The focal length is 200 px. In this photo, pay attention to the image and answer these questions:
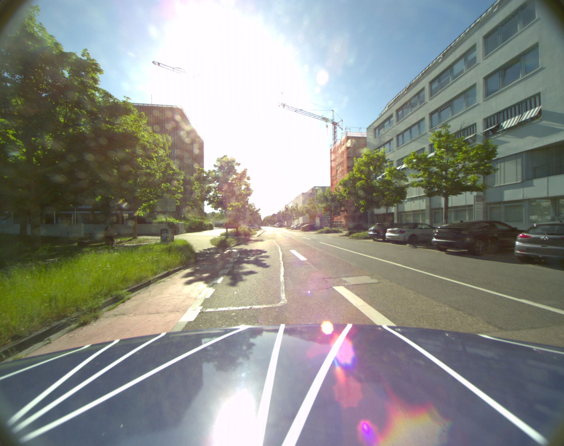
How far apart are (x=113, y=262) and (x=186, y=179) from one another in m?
43.2

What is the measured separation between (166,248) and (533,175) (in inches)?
954

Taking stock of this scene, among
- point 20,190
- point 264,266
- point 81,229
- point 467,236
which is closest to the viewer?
point 264,266

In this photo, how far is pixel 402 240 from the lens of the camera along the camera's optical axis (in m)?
12.9

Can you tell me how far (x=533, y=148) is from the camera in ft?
45.7

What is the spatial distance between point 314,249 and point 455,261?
6.49 m

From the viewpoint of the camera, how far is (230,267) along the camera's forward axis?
7.70 m

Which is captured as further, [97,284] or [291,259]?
[291,259]

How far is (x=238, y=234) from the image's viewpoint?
79.2ft

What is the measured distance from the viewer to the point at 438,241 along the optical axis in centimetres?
947

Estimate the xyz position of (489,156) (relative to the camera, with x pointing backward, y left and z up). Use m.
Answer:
(-10.18, -10.63, 3.52)

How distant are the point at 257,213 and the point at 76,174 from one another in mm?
42817

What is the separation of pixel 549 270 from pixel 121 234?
104 feet

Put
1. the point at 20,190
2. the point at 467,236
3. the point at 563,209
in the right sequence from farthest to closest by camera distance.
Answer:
the point at 563,209, the point at 20,190, the point at 467,236

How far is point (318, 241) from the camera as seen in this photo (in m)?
16.7

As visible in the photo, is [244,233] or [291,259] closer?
[291,259]

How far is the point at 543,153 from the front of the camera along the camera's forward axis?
13.9 metres

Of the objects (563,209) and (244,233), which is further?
(244,233)

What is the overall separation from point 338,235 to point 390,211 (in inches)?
472

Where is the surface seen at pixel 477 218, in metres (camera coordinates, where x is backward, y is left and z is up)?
(-14.06, -13.78, 0.51)

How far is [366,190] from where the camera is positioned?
1790cm

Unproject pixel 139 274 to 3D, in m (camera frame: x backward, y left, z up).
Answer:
(-5.45, 3.95, -1.35)

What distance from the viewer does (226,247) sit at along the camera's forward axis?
13.3 meters
